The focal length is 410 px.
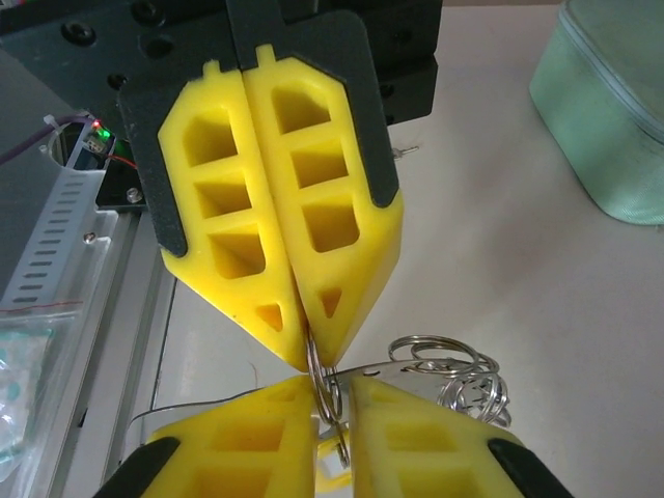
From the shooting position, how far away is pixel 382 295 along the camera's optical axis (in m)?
0.312

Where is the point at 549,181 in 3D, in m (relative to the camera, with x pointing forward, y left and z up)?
(0.378, -0.205, 0.063)

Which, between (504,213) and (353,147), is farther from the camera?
(504,213)

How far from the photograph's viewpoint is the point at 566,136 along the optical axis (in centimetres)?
38.5

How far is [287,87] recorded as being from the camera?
0.083 meters

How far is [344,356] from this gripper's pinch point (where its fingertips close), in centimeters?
19.5

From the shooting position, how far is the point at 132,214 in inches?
14.02

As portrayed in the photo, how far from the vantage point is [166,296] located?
1.022 ft

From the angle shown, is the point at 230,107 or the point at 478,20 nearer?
the point at 230,107

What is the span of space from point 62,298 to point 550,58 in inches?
19.23

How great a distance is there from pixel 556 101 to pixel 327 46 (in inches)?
15.66

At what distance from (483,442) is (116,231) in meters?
0.351

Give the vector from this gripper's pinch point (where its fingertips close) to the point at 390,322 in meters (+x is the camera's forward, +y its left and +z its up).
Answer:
(0.204, -0.043, -0.020)

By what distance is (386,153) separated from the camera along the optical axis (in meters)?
0.081

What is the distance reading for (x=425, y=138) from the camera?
412mm

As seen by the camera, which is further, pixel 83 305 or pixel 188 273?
pixel 83 305

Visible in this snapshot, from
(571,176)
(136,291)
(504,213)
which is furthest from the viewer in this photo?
(571,176)

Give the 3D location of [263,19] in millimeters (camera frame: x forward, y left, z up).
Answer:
(83, 14, 47)

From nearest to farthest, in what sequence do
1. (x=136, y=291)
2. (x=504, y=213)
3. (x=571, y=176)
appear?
(x=136, y=291) → (x=504, y=213) → (x=571, y=176)

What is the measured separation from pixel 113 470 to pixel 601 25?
51.5 centimetres

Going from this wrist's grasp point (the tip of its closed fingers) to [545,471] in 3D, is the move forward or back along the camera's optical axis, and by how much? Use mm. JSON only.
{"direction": "back", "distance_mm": 37}

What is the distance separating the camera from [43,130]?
0.407 m

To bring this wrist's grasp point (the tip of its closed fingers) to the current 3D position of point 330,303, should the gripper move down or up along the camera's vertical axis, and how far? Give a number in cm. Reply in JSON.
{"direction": "up", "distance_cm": 2.2}

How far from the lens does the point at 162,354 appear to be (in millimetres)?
285

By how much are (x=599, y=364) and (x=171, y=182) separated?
307mm

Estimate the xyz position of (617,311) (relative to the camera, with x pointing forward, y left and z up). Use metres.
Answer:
(0.302, -0.215, -0.047)

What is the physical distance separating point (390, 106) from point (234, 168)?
6.9 cm
